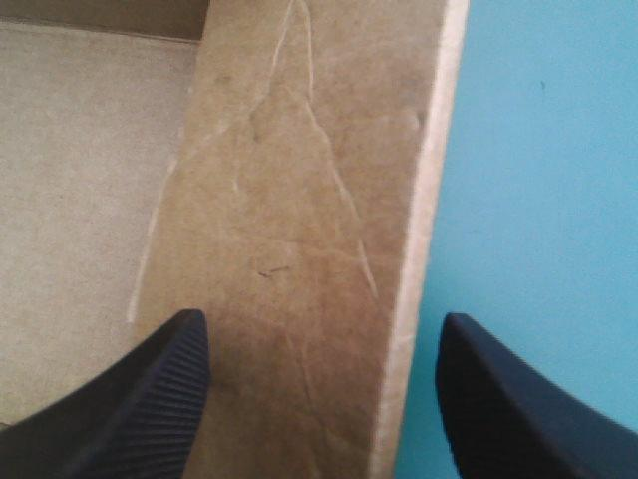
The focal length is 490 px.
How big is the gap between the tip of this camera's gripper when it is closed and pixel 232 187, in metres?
0.049

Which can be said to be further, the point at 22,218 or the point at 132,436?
the point at 22,218

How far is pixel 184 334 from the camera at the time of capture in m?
0.103

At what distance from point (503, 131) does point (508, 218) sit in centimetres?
3.5

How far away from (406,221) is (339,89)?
0.038 metres

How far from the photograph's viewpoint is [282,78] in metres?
0.130

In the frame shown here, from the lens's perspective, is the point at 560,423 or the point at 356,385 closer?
the point at 560,423

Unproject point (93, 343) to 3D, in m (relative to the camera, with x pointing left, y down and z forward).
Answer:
(0.091, 0.052, 0.201)

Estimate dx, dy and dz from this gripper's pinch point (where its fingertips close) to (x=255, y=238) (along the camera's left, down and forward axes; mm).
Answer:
(17, -27, 2)

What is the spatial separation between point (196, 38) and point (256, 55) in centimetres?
8.8

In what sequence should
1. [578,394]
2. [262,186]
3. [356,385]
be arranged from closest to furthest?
[356,385] → [262,186] → [578,394]

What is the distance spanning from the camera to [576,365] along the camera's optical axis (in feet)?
0.587

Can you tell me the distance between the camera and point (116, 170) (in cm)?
21.1

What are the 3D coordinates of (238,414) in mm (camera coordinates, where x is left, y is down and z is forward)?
(19, 47, 116)

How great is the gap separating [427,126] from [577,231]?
0.392ft

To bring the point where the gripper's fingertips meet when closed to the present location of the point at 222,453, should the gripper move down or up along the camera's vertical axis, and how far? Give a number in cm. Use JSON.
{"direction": "down", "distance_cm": 2.4}

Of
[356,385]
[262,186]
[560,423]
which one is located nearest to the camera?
[560,423]

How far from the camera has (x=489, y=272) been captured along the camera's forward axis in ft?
0.617

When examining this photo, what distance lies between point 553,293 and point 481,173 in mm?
52

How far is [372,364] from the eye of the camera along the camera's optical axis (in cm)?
9.4

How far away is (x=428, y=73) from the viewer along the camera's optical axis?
0.099m

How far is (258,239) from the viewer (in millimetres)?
124

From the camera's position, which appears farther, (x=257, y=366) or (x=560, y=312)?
(x=560, y=312)

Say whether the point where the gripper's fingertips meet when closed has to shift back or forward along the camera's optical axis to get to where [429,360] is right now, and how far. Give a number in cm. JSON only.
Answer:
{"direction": "forward", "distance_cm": 6.4}

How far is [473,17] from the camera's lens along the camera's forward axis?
204mm

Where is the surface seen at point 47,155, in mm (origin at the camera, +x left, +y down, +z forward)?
(118, -27, 217)
